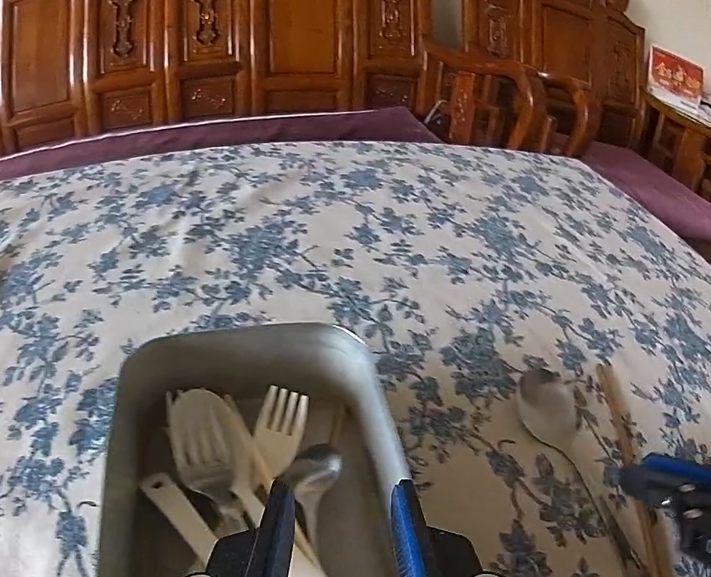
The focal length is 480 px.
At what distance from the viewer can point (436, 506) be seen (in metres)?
0.221

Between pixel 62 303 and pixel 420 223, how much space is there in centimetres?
33.4

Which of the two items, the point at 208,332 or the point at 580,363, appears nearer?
the point at 208,332

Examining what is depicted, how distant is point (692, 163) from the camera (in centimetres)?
119.3

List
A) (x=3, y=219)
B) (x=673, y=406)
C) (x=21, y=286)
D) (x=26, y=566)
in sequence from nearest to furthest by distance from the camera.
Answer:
1. (x=26, y=566)
2. (x=673, y=406)
3. (x=21, y=286)
4. (x=3, y=219)

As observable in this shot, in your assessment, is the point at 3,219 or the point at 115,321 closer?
the point at 115,321

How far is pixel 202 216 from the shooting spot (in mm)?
454

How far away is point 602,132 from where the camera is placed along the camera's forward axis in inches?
55.43

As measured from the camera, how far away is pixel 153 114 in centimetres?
113.8

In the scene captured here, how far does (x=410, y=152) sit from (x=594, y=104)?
0.447 m

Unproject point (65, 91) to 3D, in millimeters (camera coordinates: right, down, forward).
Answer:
(-755, -565, 1045)

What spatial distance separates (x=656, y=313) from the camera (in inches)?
15.45

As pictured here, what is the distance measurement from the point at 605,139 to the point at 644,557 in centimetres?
154.4

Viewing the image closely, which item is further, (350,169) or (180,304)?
(350,169)

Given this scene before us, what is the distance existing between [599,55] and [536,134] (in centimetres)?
85.1

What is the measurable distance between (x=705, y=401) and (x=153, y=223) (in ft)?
1.691

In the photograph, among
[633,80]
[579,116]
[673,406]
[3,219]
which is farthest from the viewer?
[633,80]

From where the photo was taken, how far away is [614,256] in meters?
0.476

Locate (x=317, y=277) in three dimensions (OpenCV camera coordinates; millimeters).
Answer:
(-29, -8, 373)

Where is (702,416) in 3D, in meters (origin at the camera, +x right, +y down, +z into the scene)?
(0.267, 0.084, 0.288)

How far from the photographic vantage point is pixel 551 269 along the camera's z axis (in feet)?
1.402

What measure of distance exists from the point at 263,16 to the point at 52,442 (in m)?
1.203

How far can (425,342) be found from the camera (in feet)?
1.067
